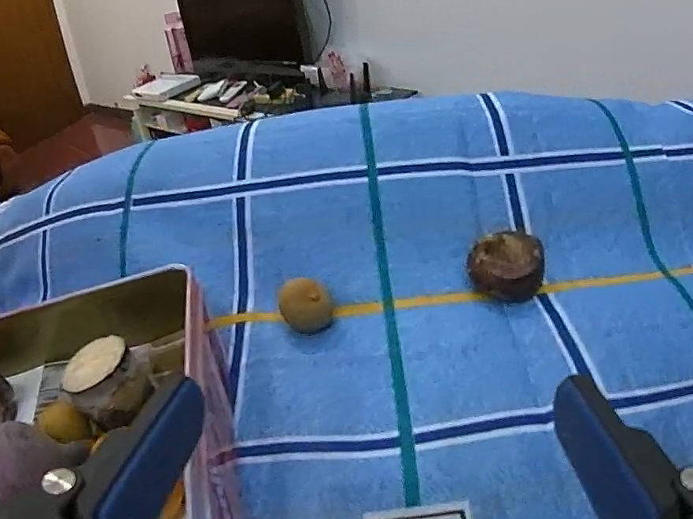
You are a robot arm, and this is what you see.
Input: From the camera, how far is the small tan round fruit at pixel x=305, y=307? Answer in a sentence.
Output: Along the camera's viewing axis, the small tan round fruit at pixel x=305, y=307 is 0.230 metres out.
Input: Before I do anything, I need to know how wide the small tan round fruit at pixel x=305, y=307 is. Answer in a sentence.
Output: The estimated width of the small tan round fruit at pixel x=305, y=307 is 0.025 metres.
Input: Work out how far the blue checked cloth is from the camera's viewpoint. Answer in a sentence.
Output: The distance from the camera to the blue checked cloth comes out to 0.198 metres.
